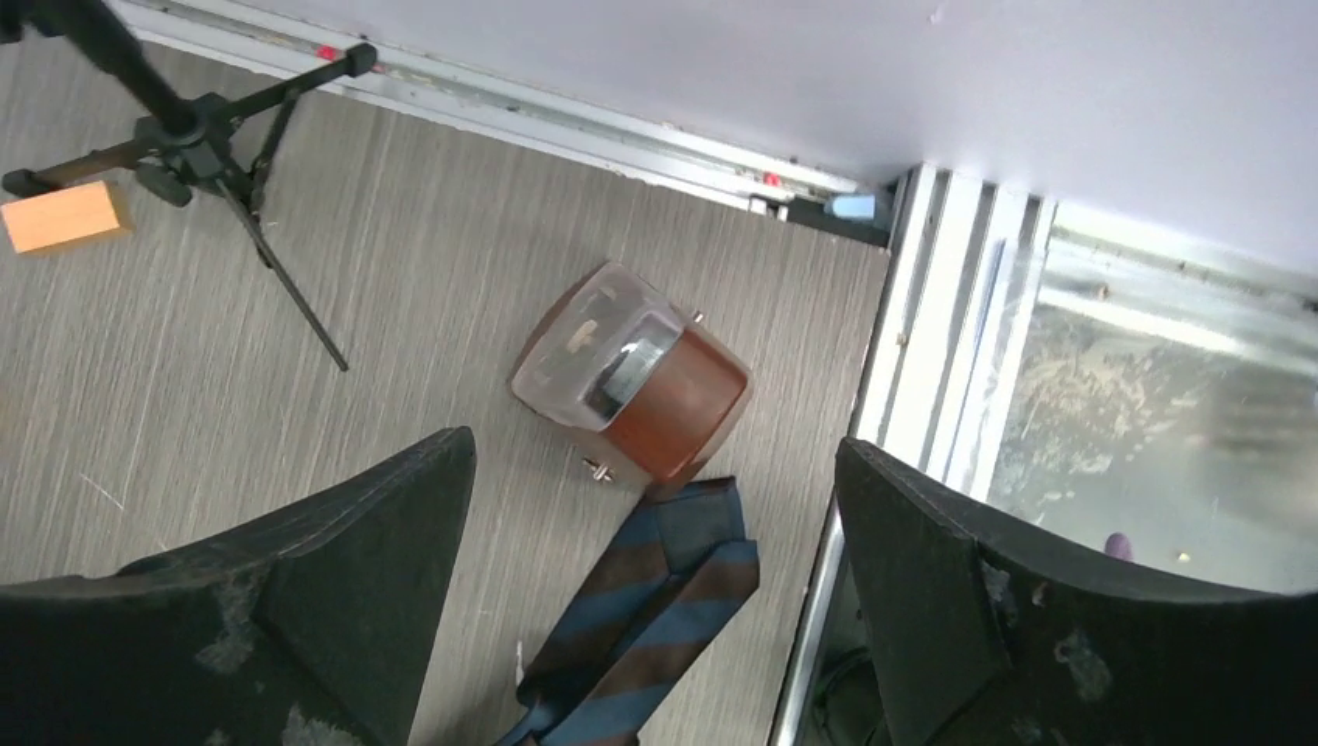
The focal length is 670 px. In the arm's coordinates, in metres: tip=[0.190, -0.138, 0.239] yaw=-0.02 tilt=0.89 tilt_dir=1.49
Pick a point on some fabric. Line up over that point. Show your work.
Fabric: at (670, 583)
Spot straight below the gripper: (642, 437)
Error right in the image ≈ 0.025 m
Error up in the image ≈ -0.100 m
Image right, in the arm's axes = (cos(yaw), sin(yaw)) = (cos(-0.02), sin(-0.02)) = (1.000, -0.020)
Image up, in the arm's axes = (-sin(yaw), cos(yaw)) = (0.020, 1.000)
Move = error right × image right + error up × image up = 0.025 × (1.000, -0.020) + (-0.100) × (0.020, 1.000) = (0.023, -0.101) m
Target = tip + move = (0.190, -0.138) + (0.023, -0.101) = (0.213, -0.239) m
Distance to move = √(0.023² + (-0.101)²) = 0.104 m
Lined up to begin with (within 0.02 m)? 0.104 ≥ 0.02, so no
